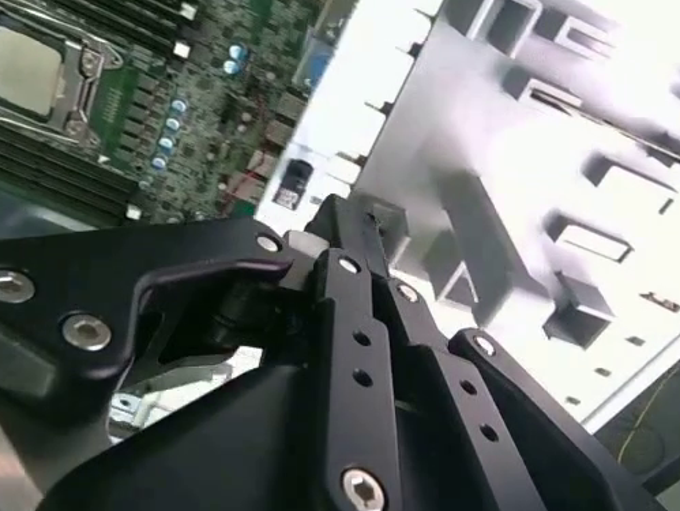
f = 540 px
What's the z-distance of pixel column 652, row 63 from the camera?
(A) 0.094 metres
(B) 0.177 metres
(C) 0.334 metres
(D) 0.050 metres
Answer: (C)
From this vantage point, how far off is pixel column 571, row 243?
(A) 0.150 metres
(B) 0.388 metres
(C) 0.093 metres
(D) 0.241 metres
Answer: (B)
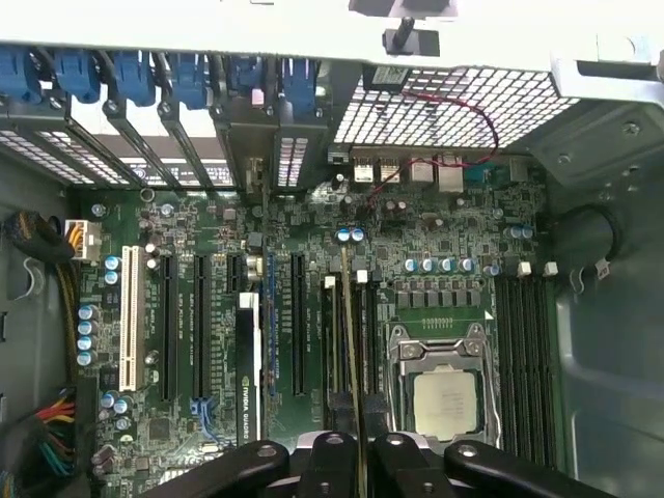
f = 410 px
What's the z-distance of pixel column 475, row 30 from the camera?
(A) 0.929 metres
(B) 0.493 metres
(C) 0.139 metres
(D) 0.262 metres
Answer: (C)
From this vantage point, how far off is pixel column 616, row 153?
(A) 0.292 metres
(B) 0.583 metres
(C) 0.206 metres
(D) 0.412 metres
Answer: (C)
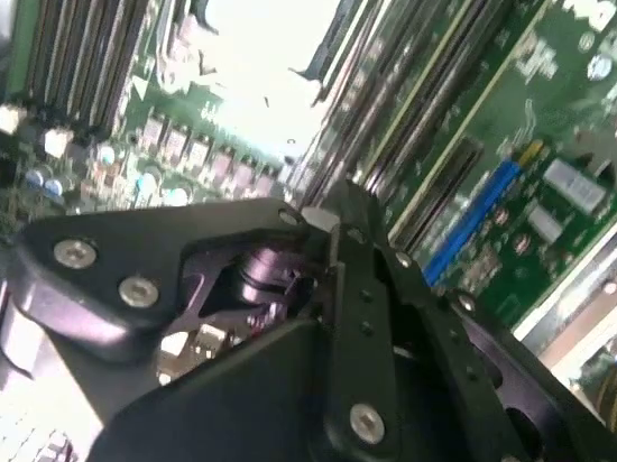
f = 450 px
What's the z-distance of pixel column 402, row 404 from the camera?
(A) 0.039 metres
(B) 0.080 metres
Answer: (B)
From this vantage point, how far off is pixel column 396, row 125?
(A) 0.102 metres
(B) 0.182 metres
Answer: (B)
